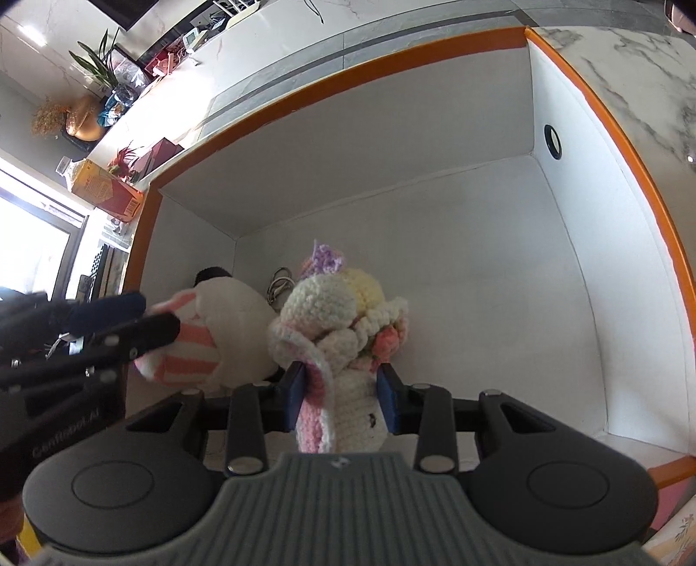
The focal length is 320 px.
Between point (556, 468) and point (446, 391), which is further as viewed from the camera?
point (446, 391)

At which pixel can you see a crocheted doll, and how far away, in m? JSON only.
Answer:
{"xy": [343, 322], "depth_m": 0.139}

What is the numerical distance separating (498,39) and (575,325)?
0.173 meters

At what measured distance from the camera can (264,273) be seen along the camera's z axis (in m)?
0.284

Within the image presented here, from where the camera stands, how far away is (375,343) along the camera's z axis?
146 mm

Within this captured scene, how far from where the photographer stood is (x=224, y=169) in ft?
0.719

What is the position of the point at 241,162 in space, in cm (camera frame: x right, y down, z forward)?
(-7.3, -9.4, 21.4)

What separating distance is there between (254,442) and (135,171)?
37.48 inches

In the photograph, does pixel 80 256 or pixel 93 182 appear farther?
pixel 80 256

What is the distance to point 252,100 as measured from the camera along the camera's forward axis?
4.113ft

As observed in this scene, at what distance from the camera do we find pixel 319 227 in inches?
10.76

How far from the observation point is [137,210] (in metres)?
0.486

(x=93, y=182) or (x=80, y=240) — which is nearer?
(x=93, y=182)

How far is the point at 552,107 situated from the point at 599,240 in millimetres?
80

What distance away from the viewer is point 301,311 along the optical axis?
0.456 feet

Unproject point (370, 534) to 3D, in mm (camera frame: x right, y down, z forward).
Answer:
(4, 35, 38)

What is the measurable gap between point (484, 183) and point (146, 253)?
0.855 feet

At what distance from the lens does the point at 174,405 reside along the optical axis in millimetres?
78
